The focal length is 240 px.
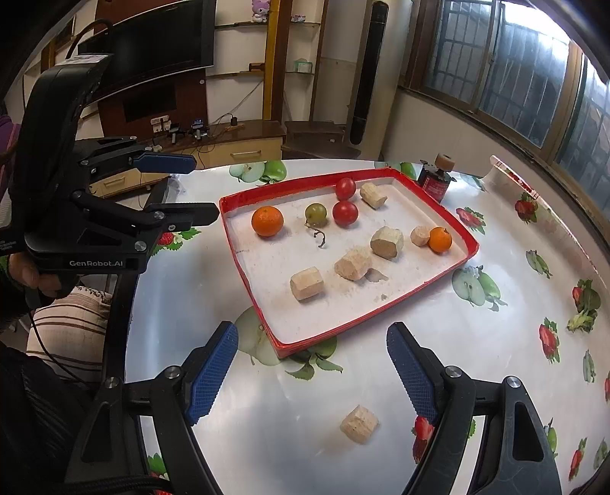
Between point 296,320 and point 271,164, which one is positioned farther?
point 271,164

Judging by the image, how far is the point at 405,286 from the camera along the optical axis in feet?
0.809

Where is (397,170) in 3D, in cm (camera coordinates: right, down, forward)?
(15.1, -16.1, 37.0)

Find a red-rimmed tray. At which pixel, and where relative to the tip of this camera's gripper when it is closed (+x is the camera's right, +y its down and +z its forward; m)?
(411, 270), offset (0.119, -0.027, 0.134)

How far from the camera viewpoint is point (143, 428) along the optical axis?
12.0 cm

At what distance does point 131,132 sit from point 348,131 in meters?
1.958

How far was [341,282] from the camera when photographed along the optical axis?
0.792ft

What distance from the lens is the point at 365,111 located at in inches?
62.13

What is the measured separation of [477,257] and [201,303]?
1.242 ft

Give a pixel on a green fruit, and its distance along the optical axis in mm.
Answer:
(315, 213), 281 mm

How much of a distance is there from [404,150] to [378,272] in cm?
197.1

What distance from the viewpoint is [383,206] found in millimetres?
339

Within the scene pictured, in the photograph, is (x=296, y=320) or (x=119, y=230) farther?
(x=296, y=320)

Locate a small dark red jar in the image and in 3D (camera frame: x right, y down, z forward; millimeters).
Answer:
(435,181), at (213, -139, 345)

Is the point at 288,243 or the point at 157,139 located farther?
the point at 157,139

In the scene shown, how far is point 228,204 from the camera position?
0.916 feet

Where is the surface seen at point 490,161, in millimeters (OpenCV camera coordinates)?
(443, -249, 412)

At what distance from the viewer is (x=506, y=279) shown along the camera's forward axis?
274 millimetres

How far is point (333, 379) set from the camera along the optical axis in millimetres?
178

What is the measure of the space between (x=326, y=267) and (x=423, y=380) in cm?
18.5
